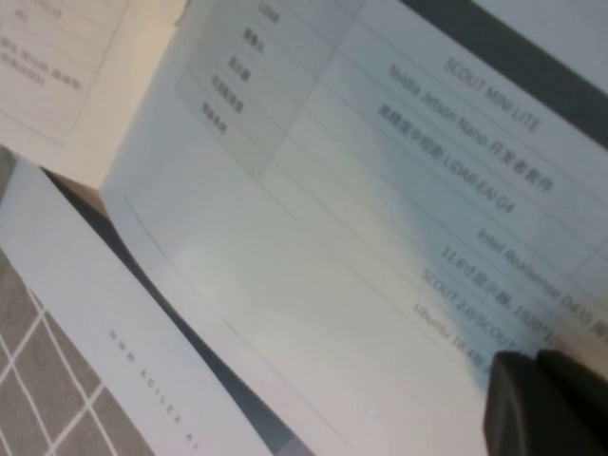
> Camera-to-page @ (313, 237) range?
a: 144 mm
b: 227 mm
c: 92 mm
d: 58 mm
a
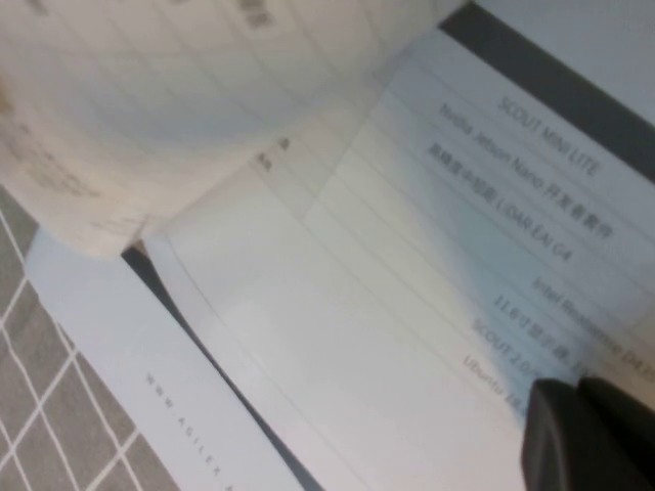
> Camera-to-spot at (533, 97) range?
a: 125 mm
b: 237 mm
a
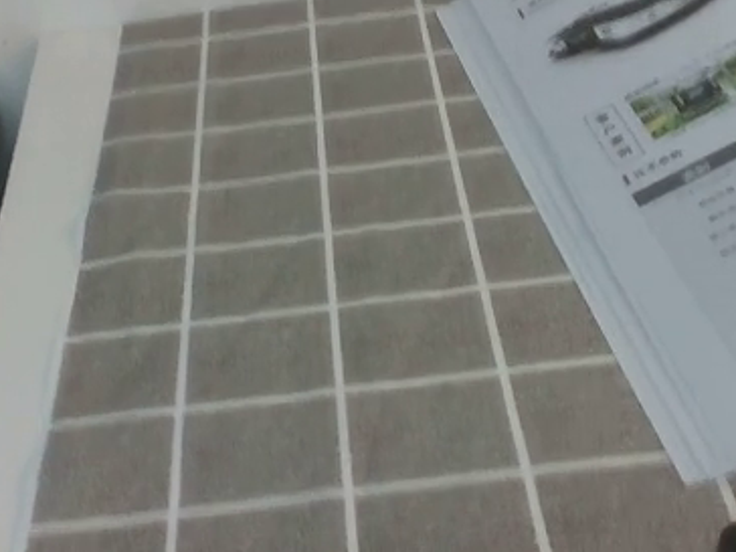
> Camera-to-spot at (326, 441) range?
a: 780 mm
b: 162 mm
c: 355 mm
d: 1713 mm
c
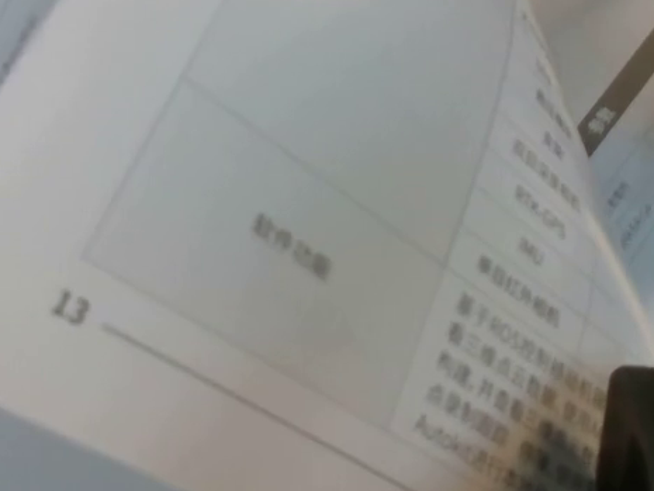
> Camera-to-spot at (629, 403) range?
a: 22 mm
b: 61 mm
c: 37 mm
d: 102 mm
d
